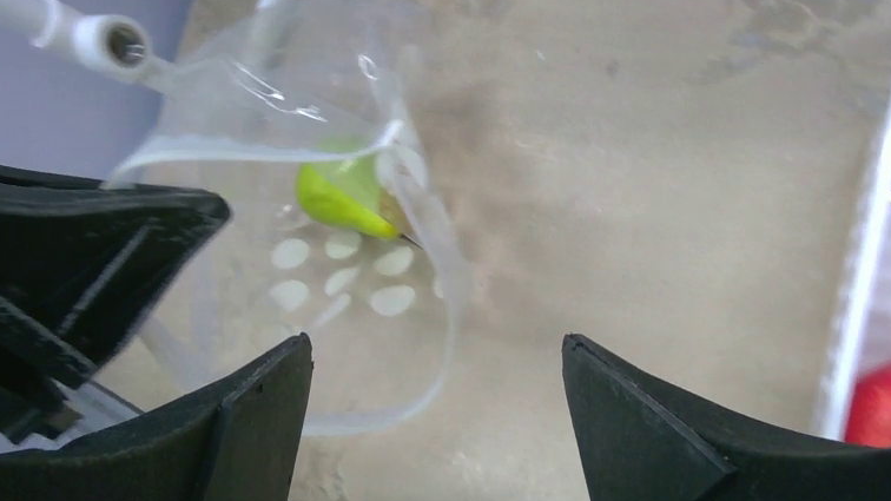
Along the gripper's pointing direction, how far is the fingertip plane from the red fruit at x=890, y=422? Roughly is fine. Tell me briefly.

The axial distance from the jaws to the red fruit at x=890, y=422 is 1 centimetre.

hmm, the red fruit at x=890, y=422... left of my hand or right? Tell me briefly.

The red fruit at x=890, y=422 is positioned to the gripper's right.

